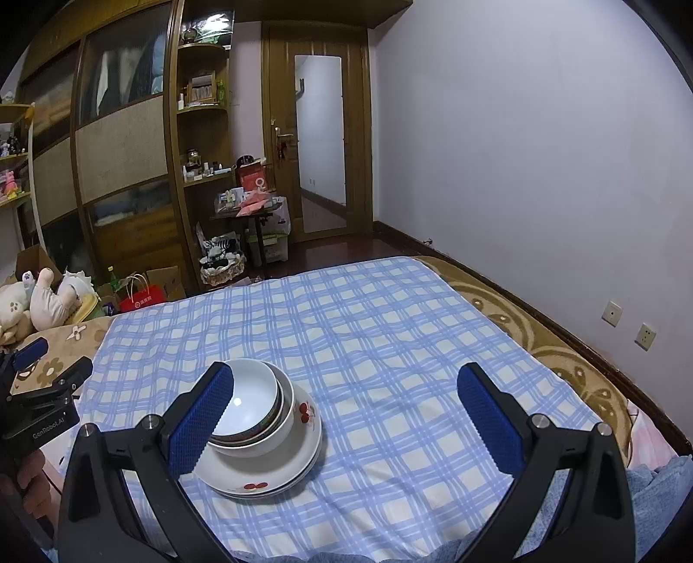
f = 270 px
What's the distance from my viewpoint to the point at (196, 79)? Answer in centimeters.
108.9 centimeters
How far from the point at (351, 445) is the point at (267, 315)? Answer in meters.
0.339 meters
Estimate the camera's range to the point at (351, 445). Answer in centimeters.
29.3 centimeters
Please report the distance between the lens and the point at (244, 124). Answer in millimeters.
1648 millimeters
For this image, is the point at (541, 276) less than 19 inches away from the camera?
no
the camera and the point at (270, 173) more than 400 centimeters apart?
no
